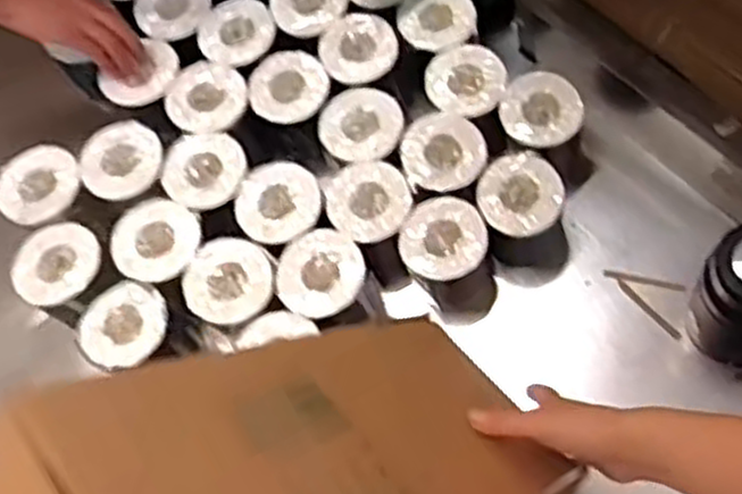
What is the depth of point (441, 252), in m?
0.982
